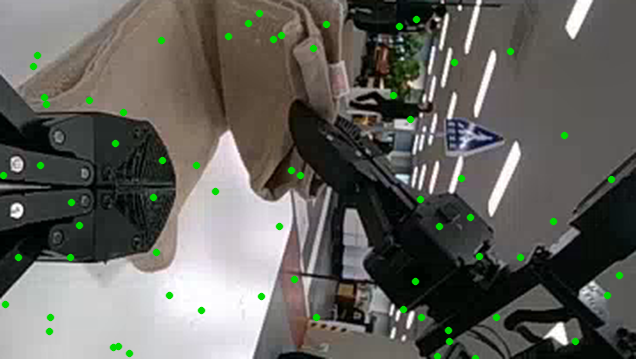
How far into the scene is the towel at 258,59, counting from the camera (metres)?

Approximately 0.29 m.

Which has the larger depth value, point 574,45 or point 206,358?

Point 574,45.

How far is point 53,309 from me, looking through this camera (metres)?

Approximately 0.25 m.

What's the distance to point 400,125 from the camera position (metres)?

Approximately 8.55 m.

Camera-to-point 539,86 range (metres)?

Approximately 4.48 m.

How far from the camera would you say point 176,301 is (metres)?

Approximately 0.41 m.

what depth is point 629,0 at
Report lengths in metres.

Approximately 3.05 m.

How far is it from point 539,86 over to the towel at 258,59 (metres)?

Approximately 5.01 m.

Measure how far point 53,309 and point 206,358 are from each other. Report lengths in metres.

Approximately 0.31 m.

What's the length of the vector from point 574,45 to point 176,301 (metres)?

Approximately 4.50 m.

